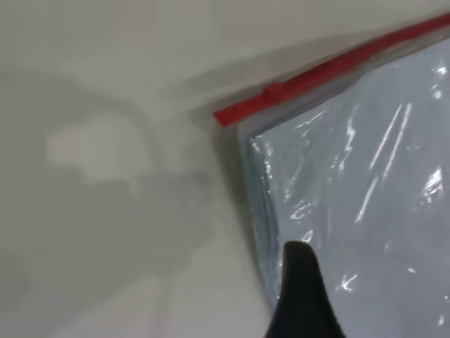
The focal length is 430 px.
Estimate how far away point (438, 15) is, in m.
0.334
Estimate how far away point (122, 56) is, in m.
0.231
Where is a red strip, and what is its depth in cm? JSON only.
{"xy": [277, 93], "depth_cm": 25.3}
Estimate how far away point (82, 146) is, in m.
0.224
